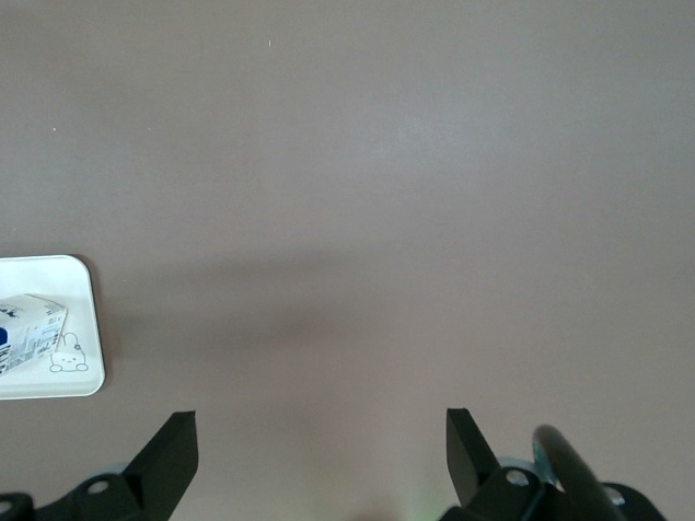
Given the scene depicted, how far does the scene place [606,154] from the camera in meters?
0.578

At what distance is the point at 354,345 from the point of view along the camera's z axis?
63.4cm

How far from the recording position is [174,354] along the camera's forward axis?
644mm

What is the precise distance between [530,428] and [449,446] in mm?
598

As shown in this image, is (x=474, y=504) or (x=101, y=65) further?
(x=101, y=65)

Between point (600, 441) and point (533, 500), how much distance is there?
2.273 ft

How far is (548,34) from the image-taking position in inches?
21.78

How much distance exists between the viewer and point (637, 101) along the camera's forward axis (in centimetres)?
56.5

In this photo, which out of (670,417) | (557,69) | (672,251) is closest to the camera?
(557,69)

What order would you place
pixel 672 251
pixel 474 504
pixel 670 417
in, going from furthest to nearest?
pixel 670 417
pixel 672 251
pixel 474 504

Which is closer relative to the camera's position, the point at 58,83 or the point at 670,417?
the point at 58,83

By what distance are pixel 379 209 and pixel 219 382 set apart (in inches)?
14.11

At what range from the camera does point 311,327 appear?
2.070ft

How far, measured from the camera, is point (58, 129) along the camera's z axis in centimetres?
59.1

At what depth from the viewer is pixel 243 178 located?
597 mm

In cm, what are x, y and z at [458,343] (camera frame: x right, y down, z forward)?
(16.5, 12.3, 62.9)

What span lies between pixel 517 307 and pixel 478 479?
54.6 cm

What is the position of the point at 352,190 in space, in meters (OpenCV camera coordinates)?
(0.008, -0.097, 0.596)

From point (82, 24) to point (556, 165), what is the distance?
671 millimetres

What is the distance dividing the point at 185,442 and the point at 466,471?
0.297ft

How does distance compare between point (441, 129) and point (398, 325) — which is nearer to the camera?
point (441, 129)

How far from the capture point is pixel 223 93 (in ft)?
1.895

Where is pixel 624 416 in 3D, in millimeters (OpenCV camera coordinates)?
(427, 241, 643)
